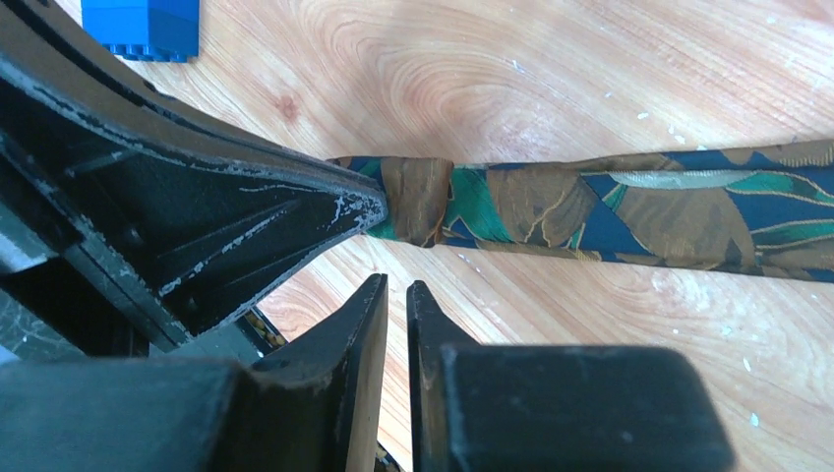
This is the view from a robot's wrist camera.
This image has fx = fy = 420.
how far left-right is the fabric located at x=725, y=210 relative to the hand
I need it in centimetres. Answer in JSON. Count right as positive.
Answer: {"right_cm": 11.0}
Is the blue block located at x=143, y=33 less than 30 centimetres away from the gripper tips or not? Answer in JSON.
Answer: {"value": true}
Ignoring left-right and up-down, how far ahead of the fingers along the approach axis is the fabric located at x=725, y=210? I need it in centimetres. Answer in JSON.
Answer: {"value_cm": 1.4}
